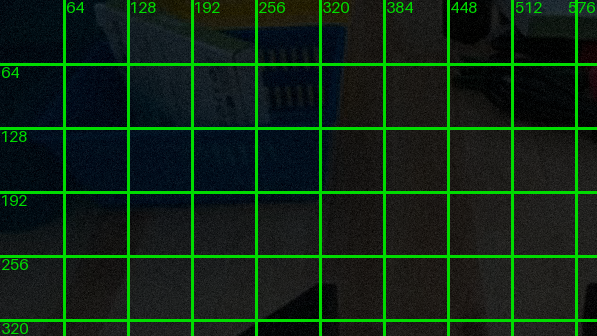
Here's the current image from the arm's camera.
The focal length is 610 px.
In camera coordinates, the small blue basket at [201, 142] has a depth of 31.9 centimetres.
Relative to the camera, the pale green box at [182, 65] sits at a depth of 33.9 centimetres.
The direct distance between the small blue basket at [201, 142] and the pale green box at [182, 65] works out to 4.7 centimetres.
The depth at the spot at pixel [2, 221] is 36.0 centimetres.
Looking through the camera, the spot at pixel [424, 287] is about 28.5 centimetres away.
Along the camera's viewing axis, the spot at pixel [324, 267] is 30.7 centimetres out.
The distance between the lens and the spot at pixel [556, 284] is 27.3 centimetres.
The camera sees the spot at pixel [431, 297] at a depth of 28.0 centimetres.
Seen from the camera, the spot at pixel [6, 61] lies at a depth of 54.0 centimetres.
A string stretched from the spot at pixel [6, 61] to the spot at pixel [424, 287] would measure 40.9 centimetres.
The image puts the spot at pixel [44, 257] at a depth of 34.5 centimetres.
